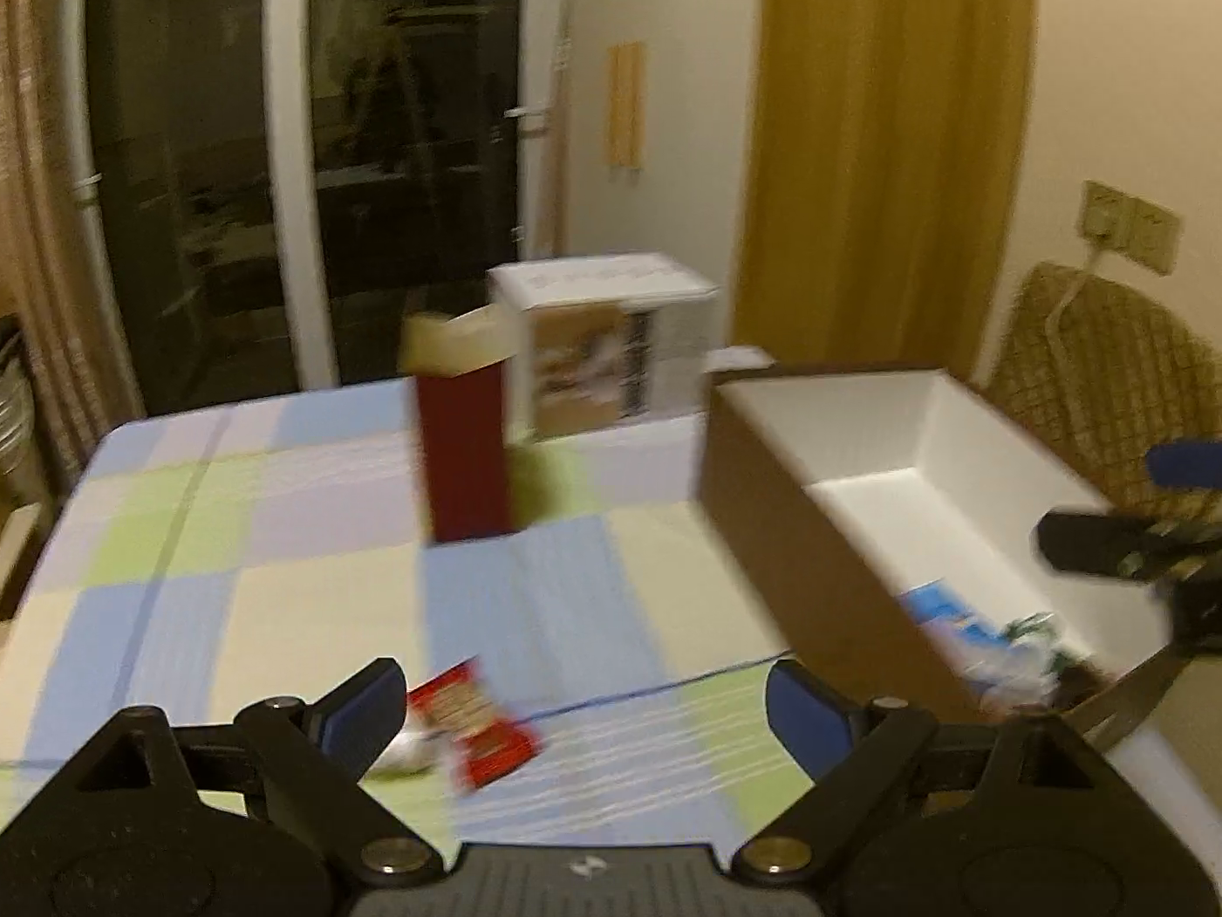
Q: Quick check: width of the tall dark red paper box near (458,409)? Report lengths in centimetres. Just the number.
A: 5.7
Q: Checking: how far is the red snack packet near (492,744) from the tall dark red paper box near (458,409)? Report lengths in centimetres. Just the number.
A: 21.2
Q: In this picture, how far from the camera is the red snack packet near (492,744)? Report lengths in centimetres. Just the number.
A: 32.8
